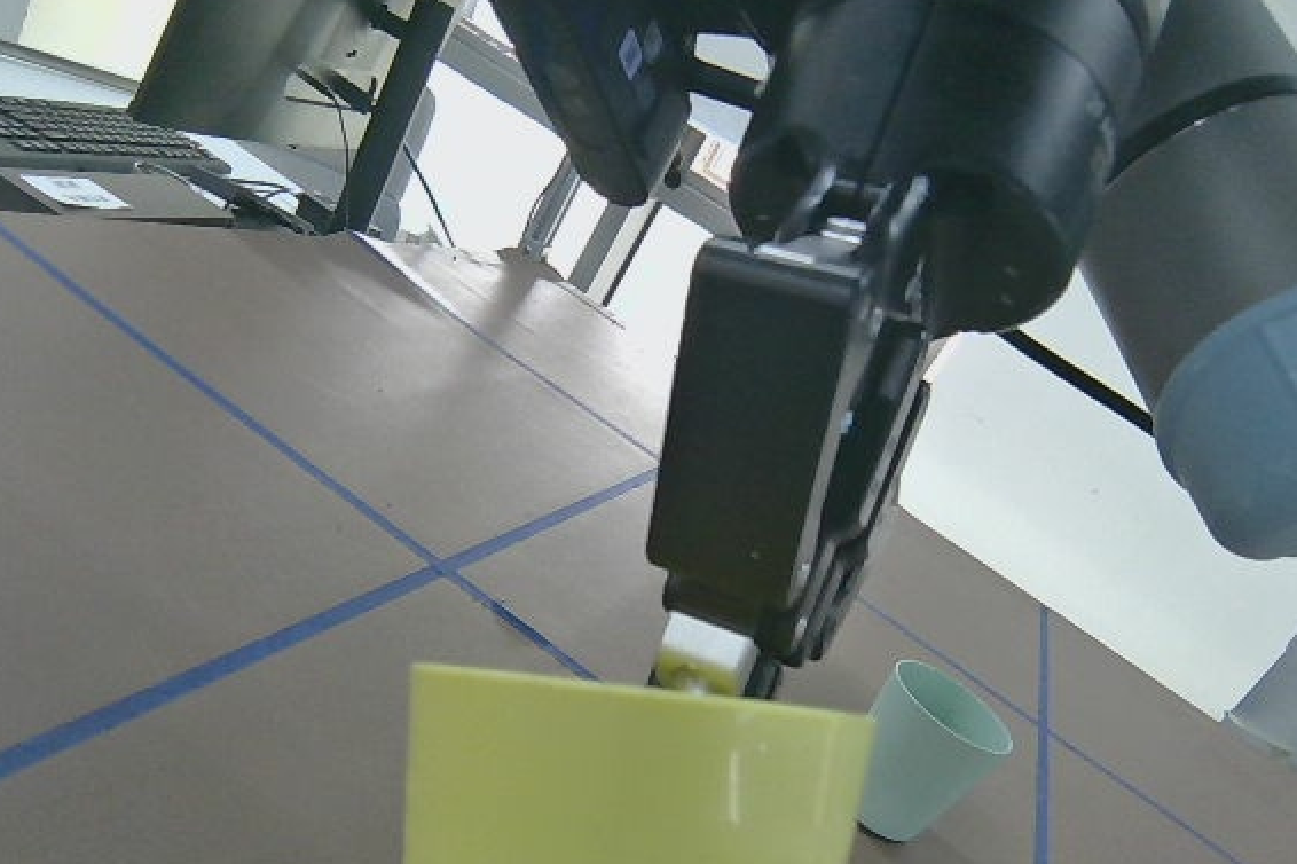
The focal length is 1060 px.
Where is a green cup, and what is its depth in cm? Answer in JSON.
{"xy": [936, 739], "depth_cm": 58.5}
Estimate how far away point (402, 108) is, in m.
1.11
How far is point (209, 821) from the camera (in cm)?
38.1
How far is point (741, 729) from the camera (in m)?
0.15
